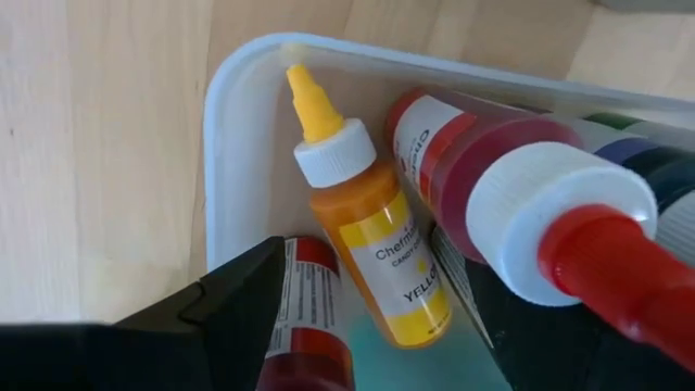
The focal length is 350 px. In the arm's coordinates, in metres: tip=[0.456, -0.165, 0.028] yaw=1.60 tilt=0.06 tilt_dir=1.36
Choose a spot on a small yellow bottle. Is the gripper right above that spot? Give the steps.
Small yellow bottle: pixel (358, 202)
Going straight down, the gripper lands at: (376, 239)
Gap right in the picture ≈ -0.006 m
Gap up in the picture ≈ 0.013 m
Picture right, in the arm's axes = (cos(yaw), sin(yaw)) = (cos(1.60), sin(1.60)) = (-0.029, 1.000)
Picture up, in the arm's axes = (-sin(yaw), cos(yaw)) = (-1.000, -0.029)
Move = gap right × picture right + gap up × picture up = -0.006 × (-0.029, 1.000) + 0.013 × (-1.000, -0.029) = (-0.013, -0.006) m
Goal = tip + move = (0.456, -0.165) + (-0.013, -0.006) = (0.443, -0.171) m
Distance to move = √((-0.013)² + (-0.006)²) = 0.014 m
Lined up (within 0.02 m)? 0.014 < 0.02, so yes
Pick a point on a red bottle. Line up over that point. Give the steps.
Red bottle: pixel (452, 130)
Going straight down, the gripper lands at: (376, 239)
Gap right in the picture ≈ 0.015 m
Gap up in the picture ≈ 0.040 m
Picture right, in the arm's axes = (cos(yaw), sin(yaw)) = (cos(1.60), sin(1.60)) = (-0.029, 1.000)
Picture up, in the arm's axes = (-sin(yaw), cos(yaw)) = (-1.000, -0.029)
Move = gap right × picture right + gap up × picture up = 0.015 × (-0.029, 1.000) + 0.040 × (-1.000, -0.029) = (-0.040, 0.014) m
Goal = tip + move = (0.456, -0.165) + (-0.040, 0.014) = (0.416, -0.151) m
Distance to move = √((-0.040)² + 0.014²) = 0.042 m
Lined up before the move (within 0.02 m)? 0.042 ≥ 0.02, so no
